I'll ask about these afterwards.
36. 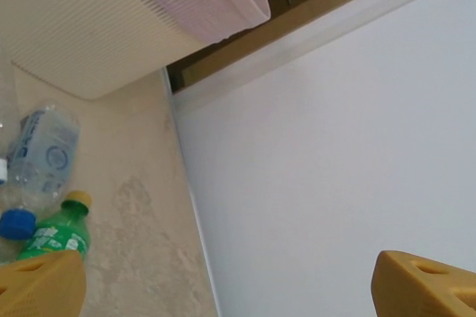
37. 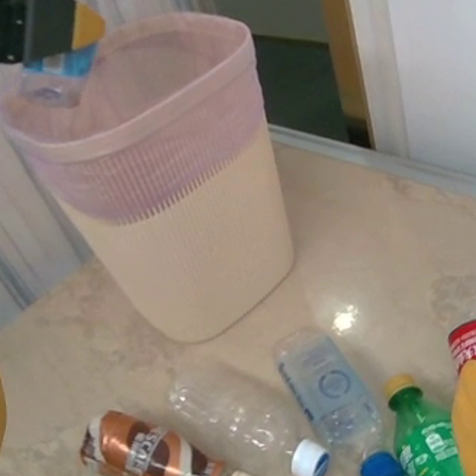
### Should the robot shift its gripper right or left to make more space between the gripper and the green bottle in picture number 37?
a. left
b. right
a

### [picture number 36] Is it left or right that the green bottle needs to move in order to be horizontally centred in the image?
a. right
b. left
a

